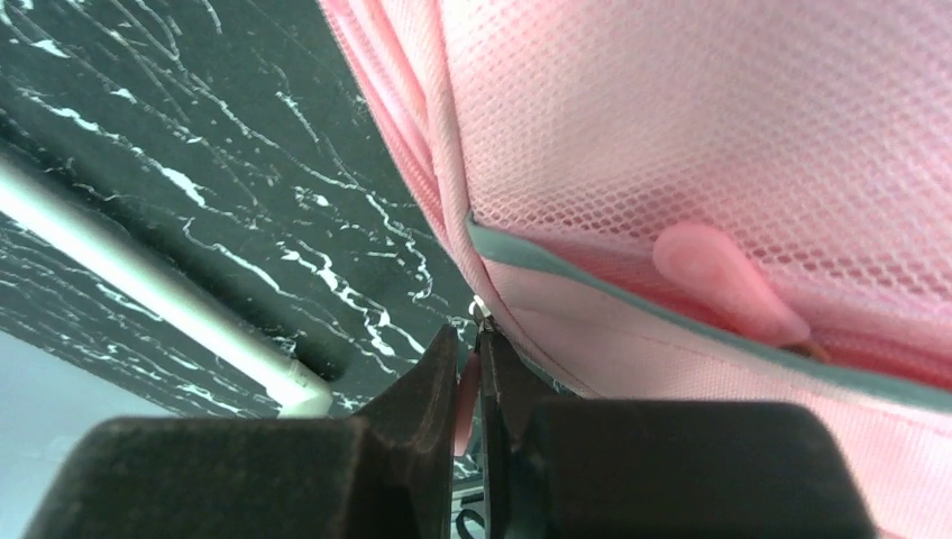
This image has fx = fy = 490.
(1) Relative to the hand, does the white pipe located at 146,286 fall on the left or right?
A) left B) right
Solution: A)
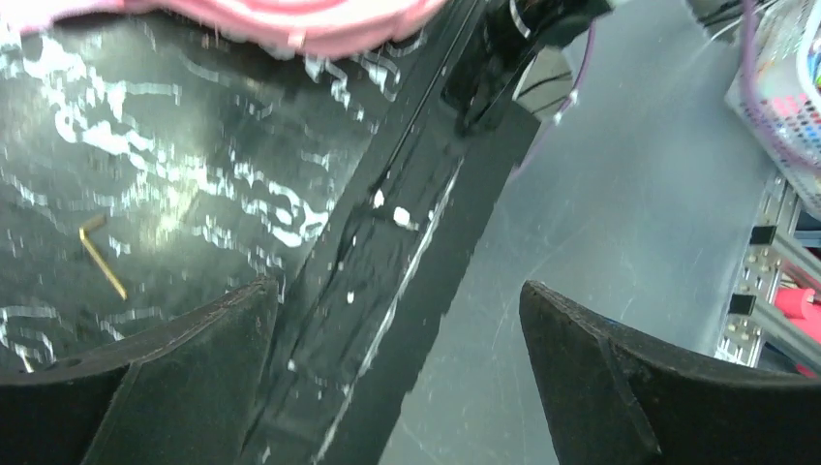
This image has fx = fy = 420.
(2) Relative to the hand, does the small bent hex key located at 99,259 fall on the left or right?
A) right B) left
Solution: B)
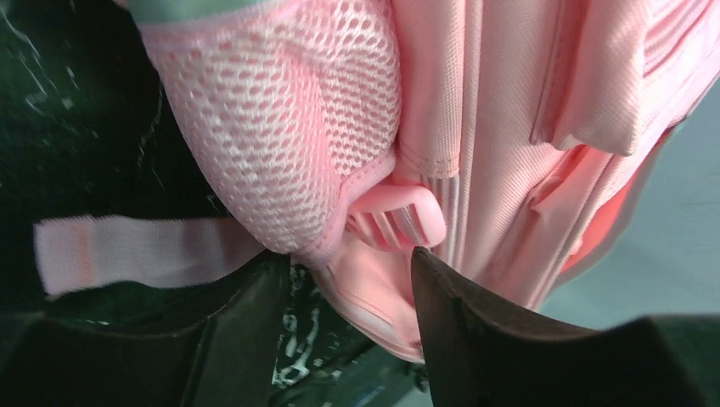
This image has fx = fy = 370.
(3) Relative to the hand, does the flat webbing strap located at 128,255 fall on the left or right?
A) right B) left
Solution: B)
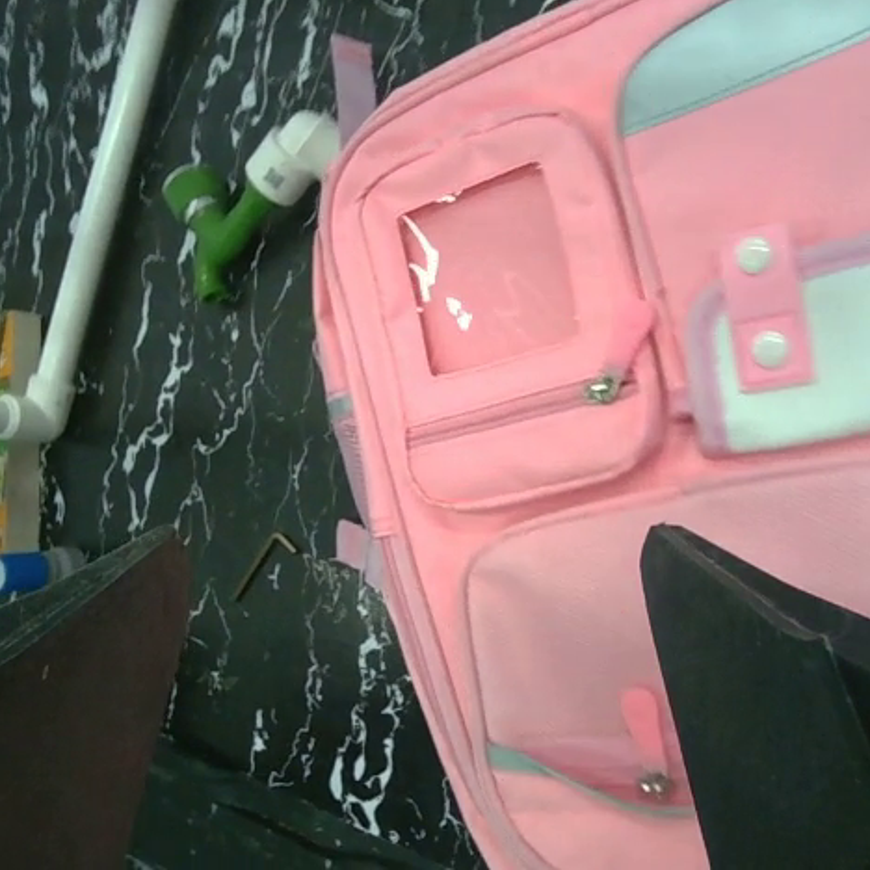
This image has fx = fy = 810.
(4) Relative to the hand, does the green fitting located at 225,229 fall on the left or right?
A) left B) right
Solution: A)
